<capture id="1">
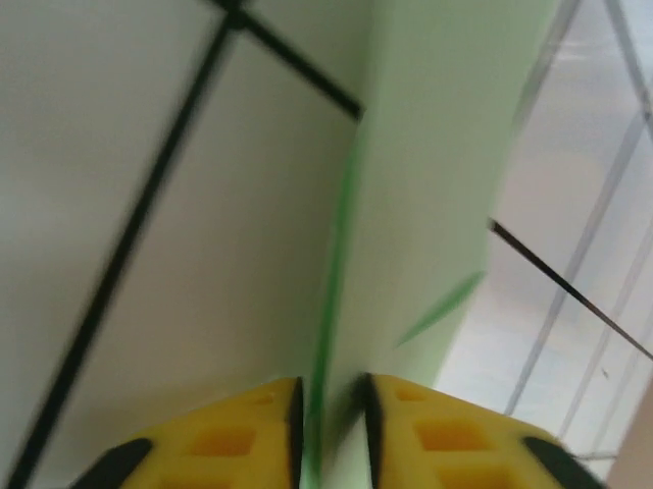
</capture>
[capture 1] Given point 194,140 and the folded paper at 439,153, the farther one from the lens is the folded paper at 439,153.
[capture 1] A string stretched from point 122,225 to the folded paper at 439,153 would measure 8.6 centimeters.
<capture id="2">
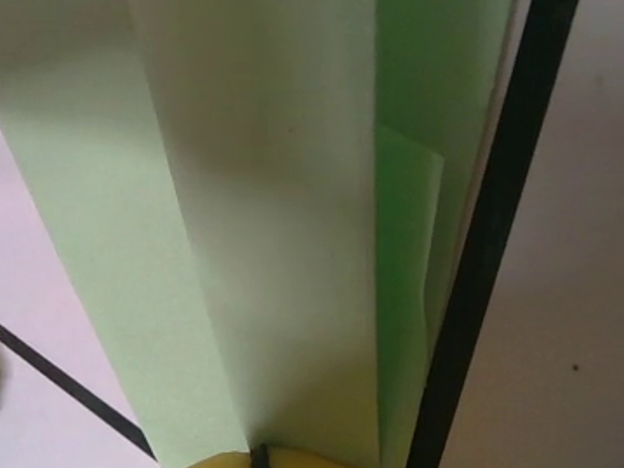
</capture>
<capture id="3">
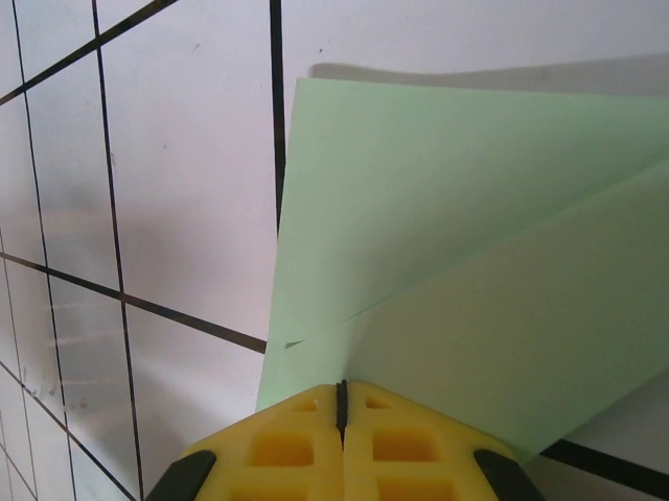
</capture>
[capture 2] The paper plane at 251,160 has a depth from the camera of 8.4 centimeters.
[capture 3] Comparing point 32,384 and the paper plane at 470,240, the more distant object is point 32,384.
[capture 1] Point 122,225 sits 7.4 centimeters from the camera.
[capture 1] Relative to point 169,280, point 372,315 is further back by 3.8 centimeters.
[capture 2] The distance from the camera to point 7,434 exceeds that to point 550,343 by 7.0 centimeters.
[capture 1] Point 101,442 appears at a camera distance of 8.3 centimeters.
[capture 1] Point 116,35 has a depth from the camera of 6.6 centimeters.
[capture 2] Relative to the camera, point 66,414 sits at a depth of 12.3 centimeters.
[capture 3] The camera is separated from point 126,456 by 19.3 centimeters.
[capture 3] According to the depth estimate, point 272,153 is 10.1 centimeters from the camera.
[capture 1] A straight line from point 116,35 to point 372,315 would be 9.1 centimeters long.
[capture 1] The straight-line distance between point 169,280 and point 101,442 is 3.7 centimeters.
